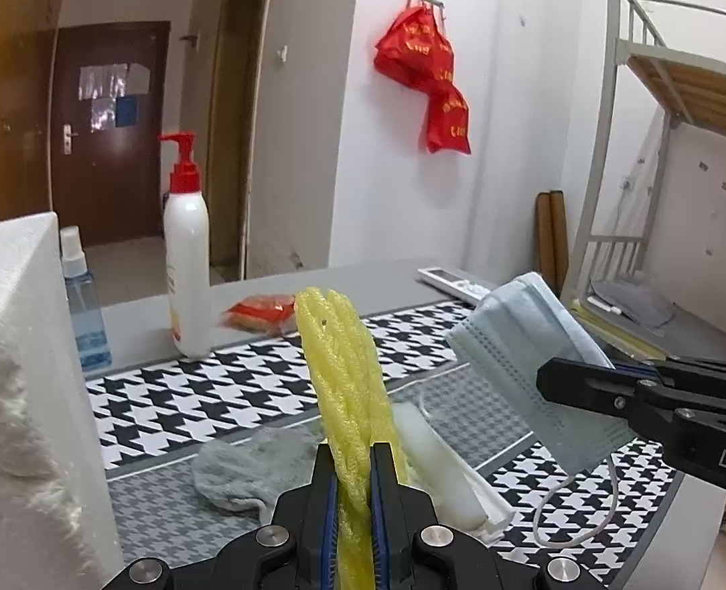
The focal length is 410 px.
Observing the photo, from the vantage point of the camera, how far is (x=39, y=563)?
83mm

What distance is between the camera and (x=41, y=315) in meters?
0.121

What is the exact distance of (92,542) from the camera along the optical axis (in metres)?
0.101

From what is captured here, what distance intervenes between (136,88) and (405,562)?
12.871ft

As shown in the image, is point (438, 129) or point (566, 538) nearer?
point (566, 538)

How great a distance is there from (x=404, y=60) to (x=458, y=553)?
1.494 metres

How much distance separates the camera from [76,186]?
112.89 inches

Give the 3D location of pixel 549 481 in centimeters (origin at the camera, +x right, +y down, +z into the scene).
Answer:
(13.6, 12.9, 25.2)

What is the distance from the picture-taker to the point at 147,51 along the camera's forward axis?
110.09 inches

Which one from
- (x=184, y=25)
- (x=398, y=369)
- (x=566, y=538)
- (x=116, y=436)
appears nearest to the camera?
(x=566, y=538)

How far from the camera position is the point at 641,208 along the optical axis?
6.293 feet

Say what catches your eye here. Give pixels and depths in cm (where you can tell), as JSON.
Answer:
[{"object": "red packet", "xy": [259, 312], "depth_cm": 41.2}, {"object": "blue spray bottle", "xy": [82, 312], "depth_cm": 30.0}, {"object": "pump bottle", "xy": [187, 265], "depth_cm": 32.0}, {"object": "white foam sheet", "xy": [443, 473], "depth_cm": 23.1}, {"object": "yellow foam net sleeve", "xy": [346, 392]}, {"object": "grey cloth", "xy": [249, 473], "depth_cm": 22.2}]

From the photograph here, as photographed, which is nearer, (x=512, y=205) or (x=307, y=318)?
(x=307, y=318)

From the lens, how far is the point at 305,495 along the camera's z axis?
0.299ft

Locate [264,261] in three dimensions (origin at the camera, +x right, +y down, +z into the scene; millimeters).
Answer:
(-486, -171, 2015)

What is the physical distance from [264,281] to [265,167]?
4.943 ft

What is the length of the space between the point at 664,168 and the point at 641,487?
2323mm

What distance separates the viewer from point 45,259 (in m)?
0.144
